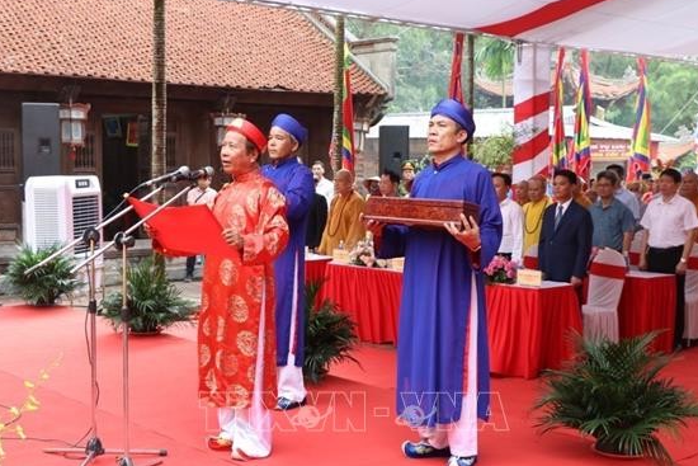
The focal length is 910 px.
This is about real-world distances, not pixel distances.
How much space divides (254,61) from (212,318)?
44.2 ft

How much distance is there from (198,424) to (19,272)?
455cm

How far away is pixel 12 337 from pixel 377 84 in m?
12.5

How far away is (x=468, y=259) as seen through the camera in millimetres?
4043

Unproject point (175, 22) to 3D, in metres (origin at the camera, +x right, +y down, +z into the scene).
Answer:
(-3.31, -4.03, 17.50)

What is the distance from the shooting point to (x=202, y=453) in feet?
13.8

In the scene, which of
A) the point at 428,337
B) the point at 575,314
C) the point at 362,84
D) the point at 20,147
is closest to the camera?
the point at 428,337

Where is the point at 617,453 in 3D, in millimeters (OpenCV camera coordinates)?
(1238, 1018, 4189)

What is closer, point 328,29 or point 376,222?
point 376,222

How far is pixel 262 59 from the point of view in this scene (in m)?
17.3

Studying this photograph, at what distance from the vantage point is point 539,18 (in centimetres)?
744

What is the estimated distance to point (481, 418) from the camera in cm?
411

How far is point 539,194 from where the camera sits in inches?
300

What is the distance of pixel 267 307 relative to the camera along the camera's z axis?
4.15 metres

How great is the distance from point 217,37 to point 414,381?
1438 cm

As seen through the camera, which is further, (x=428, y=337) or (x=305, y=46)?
(x=305, y=46)

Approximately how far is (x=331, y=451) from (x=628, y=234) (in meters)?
4.03

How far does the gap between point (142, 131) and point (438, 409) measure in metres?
14.0

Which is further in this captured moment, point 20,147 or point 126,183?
point 126,183

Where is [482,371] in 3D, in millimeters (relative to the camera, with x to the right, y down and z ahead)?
(597, 617, 4060)

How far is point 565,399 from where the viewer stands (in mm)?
4372

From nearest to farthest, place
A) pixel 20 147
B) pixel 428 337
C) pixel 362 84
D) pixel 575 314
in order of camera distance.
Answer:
pixel 428 337
pixel 575 314
pixel 20 147
pixel 362 84

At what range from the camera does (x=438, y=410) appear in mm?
4036
